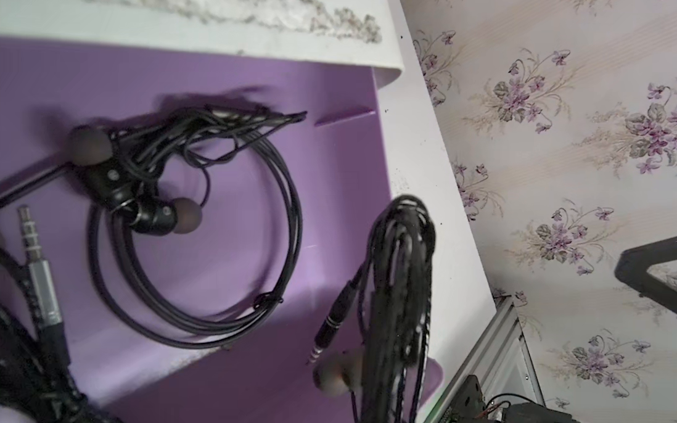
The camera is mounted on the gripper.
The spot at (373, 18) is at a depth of 0.15 m.
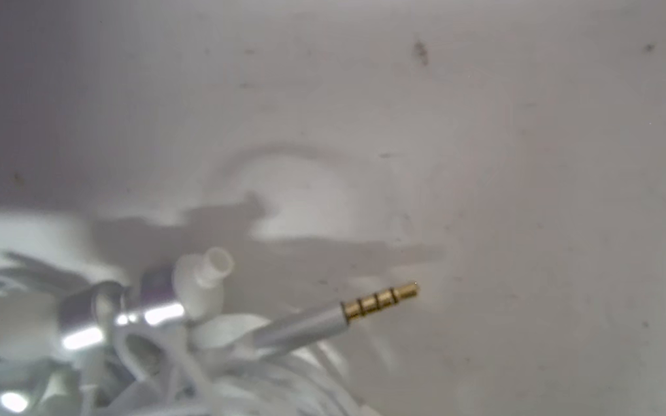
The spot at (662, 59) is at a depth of 0.07 m.
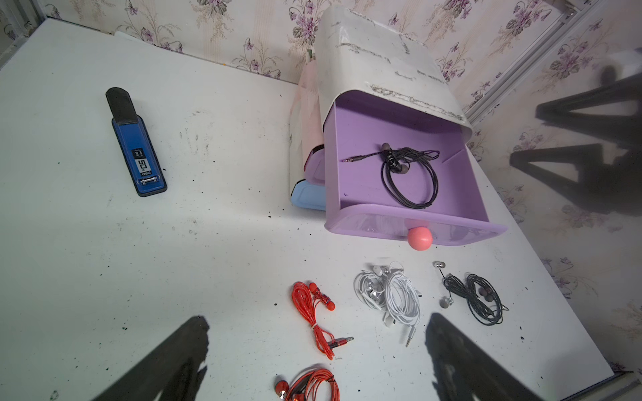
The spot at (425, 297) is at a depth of 0.40 m.
